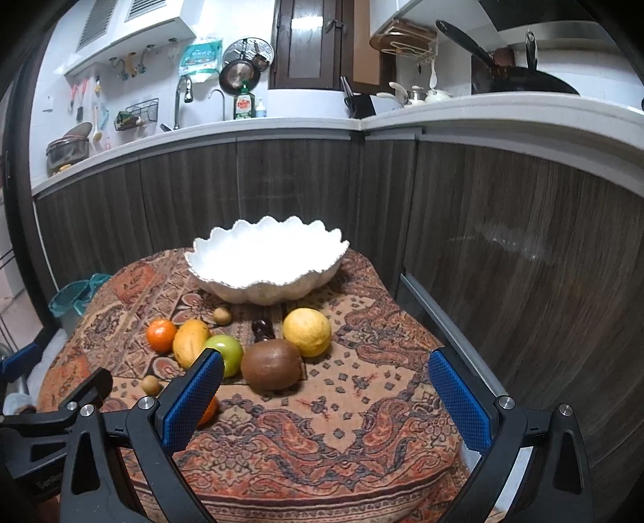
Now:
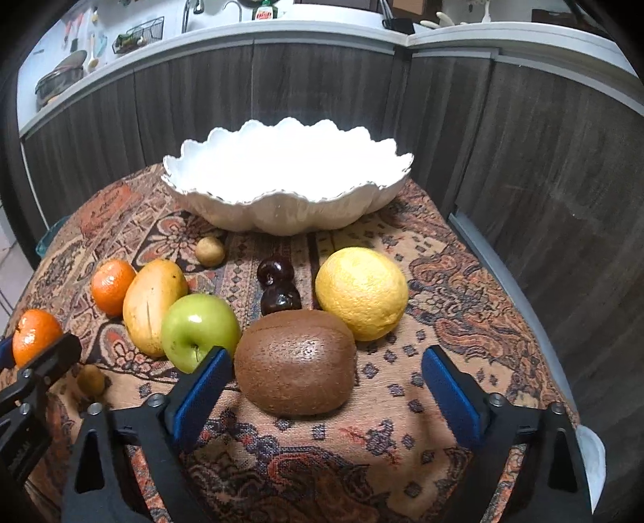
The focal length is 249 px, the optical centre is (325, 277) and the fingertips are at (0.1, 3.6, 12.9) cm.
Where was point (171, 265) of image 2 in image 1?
[201, 322]
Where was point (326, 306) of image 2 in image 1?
[287, 339]
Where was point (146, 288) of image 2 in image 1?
[189, 333]
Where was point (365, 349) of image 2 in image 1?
[312, 362]
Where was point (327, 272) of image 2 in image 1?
[286, 322]
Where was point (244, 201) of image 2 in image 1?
[242, 286]
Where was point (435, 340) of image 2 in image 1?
[355, 356]
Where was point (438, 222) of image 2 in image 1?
[374, 285]
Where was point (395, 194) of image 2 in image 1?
[335, 271]
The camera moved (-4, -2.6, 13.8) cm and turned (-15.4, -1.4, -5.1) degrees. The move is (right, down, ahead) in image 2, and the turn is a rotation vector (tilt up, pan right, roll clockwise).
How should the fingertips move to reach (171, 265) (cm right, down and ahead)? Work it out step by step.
Same point in image 1: (201, 322)
Lens distortion: noticeable, but triangulation still works here
With the camera's turn undone = (201, 322) rotated by (15.4, 1.4, 5.1) degrees = (209, 244)
Parallax in x = 209 − 171 = 38 px
Pixels from centre = 209 − 325 = -116 px
Depth = (focal length × move right − pixels from centre × move ahead) ÷ parallax = (249 × (-4) − (-116) × 13.8) ÷ 38 = (-996 − (-1600.8)) ÷ 38 = 604.8 ÷ 38 = 15.9 cm
Right of the camera ≈ -11.5 cm
Down from the camera ≈ -0.8 cm
Offset = (right, down, depth) − fingertips = (-11.5, -0.8, 15.9) − (0.1, 3.6, 12.9) = (-11.6, -4.4, 3.0) cm
Is that point where the fingertips would close? no
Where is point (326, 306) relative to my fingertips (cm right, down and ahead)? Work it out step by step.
Same point in image 1: (287, 339)
Lens distortion: small
With the camera's turn undone = (287, 339) rotated by (15.4, 1.4, 5.1) degrees = (292, 268)
Parallax in y = 268 − 306 = -38 px
Pixels from centre = 268 − 277 = -9 px
Depth = (focal length × move down − pixels from centre × move ahead) ÷ parallax = (249 × (-2.6) − (-9) × 13.8) ÷ (-38) = (-647.4 − (-124.2)) ÷ (-38) = -523.2 ÷ (-38) = 13.8 cm
Right of the camera = (x − centre x) × depth ÷ focal length = (326 − 325) × 13.8 ÷ 249 = 0.1 cm
Down from the camera = (y − centre y) × depth ÷ focal length = (306 − 277) × 13.8 ÷ 249 = 1.6 cm
Offset = (right, down, depth) − fingertips = (0.1, 1.6, 13.8) − (0.1, 3.6, 12.9) = (0.0, -2.0, 0.9) cm
Is that point where the fingertips would close? maybe
